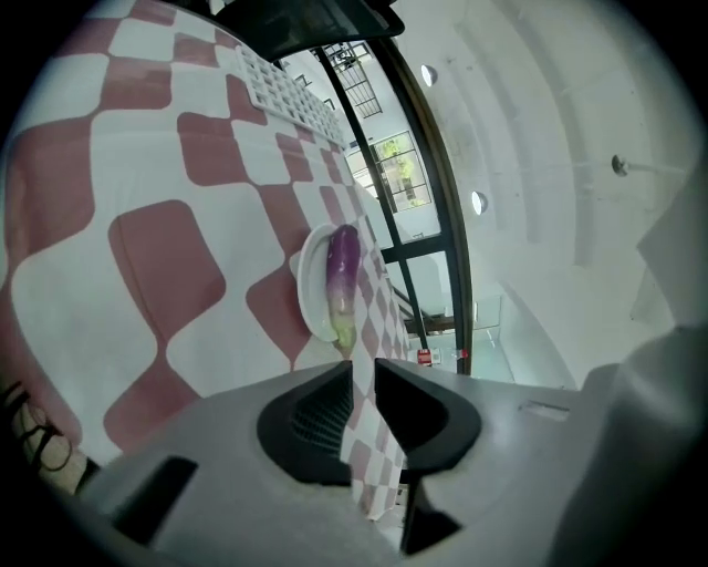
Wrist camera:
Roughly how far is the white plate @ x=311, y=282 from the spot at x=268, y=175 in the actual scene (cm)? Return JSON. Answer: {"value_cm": 14.8}
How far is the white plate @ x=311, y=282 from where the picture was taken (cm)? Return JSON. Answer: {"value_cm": 21.6}
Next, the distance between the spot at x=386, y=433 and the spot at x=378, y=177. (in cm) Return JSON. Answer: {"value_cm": 76.8}
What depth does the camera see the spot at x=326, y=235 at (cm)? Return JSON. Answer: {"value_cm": 25.8}
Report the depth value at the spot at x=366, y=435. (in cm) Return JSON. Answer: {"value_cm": 25.0}
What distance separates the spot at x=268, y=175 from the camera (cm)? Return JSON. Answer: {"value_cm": 17.1}
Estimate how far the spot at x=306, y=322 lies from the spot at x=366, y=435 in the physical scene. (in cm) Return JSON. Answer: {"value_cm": 26.6}
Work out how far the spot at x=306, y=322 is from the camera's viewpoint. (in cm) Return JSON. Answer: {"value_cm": 18.1}
